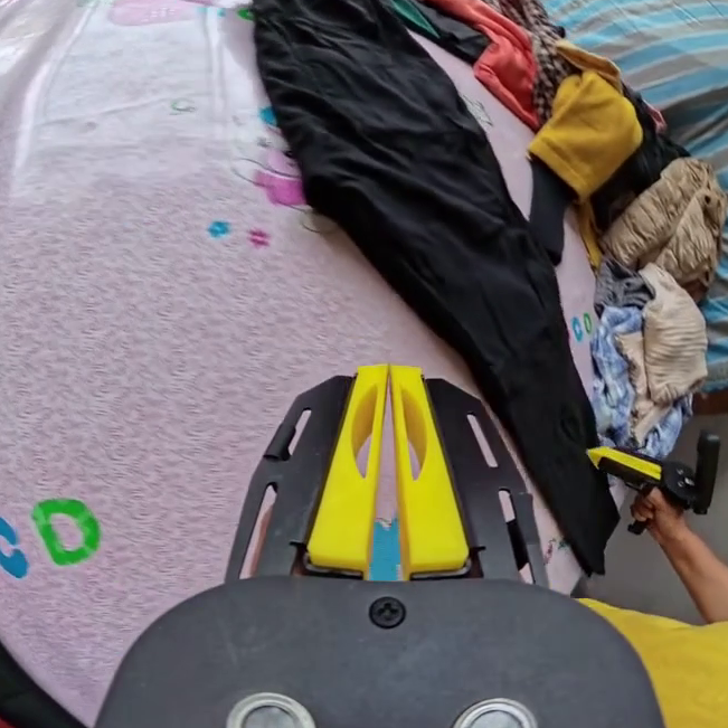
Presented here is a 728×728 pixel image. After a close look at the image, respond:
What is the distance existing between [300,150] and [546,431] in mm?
373

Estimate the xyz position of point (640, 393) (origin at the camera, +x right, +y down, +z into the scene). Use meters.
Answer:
(0.478, 0.046, 0.415)

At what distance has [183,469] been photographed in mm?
144

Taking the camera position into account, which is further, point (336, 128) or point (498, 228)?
point (498, 228)

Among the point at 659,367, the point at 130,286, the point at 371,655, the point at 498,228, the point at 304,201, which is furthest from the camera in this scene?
the point at 659,367

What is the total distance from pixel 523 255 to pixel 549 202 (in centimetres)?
18.6

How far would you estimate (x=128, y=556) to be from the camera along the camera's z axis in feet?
0.385

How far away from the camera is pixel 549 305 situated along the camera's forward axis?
336mm

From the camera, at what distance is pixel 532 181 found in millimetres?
411

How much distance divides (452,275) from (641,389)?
0.449 m

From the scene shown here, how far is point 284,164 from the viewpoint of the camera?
0.202 meters

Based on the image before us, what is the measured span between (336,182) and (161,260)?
0.429ft

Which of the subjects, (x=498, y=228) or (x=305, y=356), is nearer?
(x=305, y=356)

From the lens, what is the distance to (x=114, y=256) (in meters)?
0.138

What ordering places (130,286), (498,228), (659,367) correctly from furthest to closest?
(659,367), (498,228), (130,286)

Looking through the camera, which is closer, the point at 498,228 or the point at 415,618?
the point at 415,618

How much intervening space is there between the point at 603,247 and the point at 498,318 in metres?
0.474

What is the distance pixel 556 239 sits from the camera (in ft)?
1.289

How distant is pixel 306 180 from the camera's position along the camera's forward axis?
20.3cm

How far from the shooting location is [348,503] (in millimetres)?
72

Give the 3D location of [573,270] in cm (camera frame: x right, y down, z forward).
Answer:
(34.3, -15.9, 43.8)

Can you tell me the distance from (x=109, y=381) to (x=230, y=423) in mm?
70

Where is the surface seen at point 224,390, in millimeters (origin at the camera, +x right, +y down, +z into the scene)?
(-77, 14, 162)
